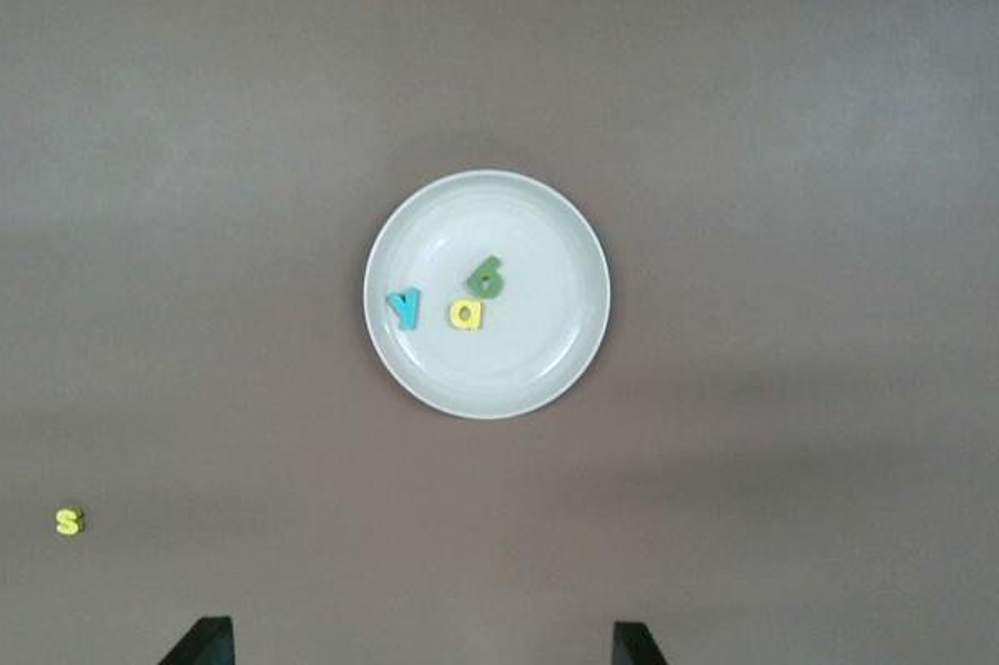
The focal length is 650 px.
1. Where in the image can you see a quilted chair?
not visible
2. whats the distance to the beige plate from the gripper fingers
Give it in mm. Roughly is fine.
about 402 mm
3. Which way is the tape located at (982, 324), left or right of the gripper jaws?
tape not visible
